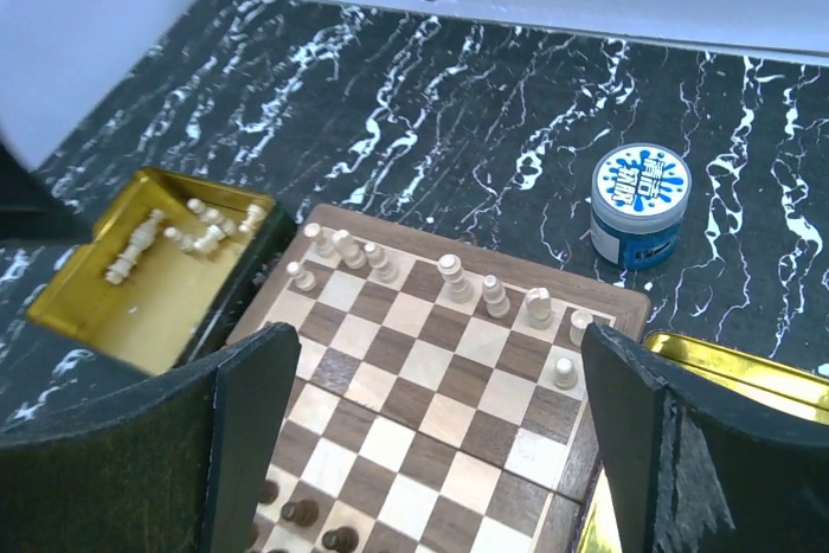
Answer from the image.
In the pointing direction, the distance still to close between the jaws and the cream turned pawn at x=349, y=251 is 184 mm.
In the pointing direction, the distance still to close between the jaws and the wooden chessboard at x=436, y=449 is 43 mm.
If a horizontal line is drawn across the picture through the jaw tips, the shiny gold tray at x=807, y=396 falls below it.
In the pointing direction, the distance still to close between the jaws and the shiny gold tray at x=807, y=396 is 56 mm.
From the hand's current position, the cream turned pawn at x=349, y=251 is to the left.
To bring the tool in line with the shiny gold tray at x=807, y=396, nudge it right.
